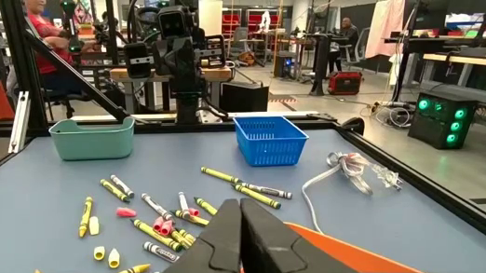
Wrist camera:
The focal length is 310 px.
Answer farther or closer: relative to the camera, which way must the long yellow crayon at (168, 241) move to reach the blue bin at (271, 140)?
=> Farther.
Which way sideways should the long yellow crayon at (168, 241) move so that it sits halfway across the photo horizontally?
=> Right.
Relative to where the long yellow crayon at (168, 241) is in the frame, is the blue bin at (271, 140) up or down?
=> Up.
which direction does the long yellow crayon at (168, 241) need to be dragged to reach the blue bin at (271, 140), right or left?
=> Right.
